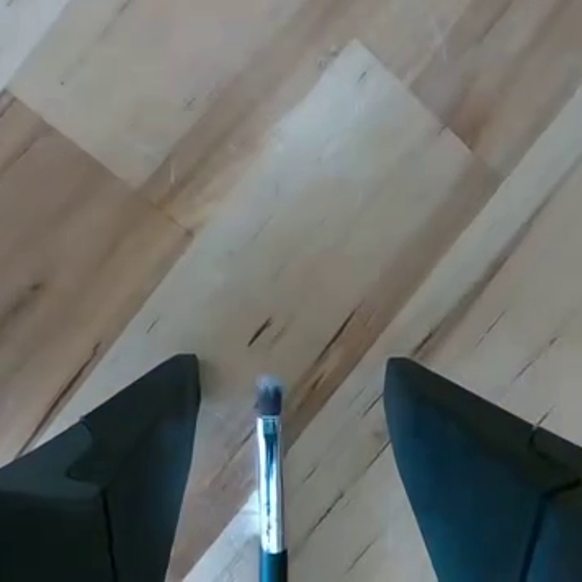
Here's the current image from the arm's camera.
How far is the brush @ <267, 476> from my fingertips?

2.2 centimetres.

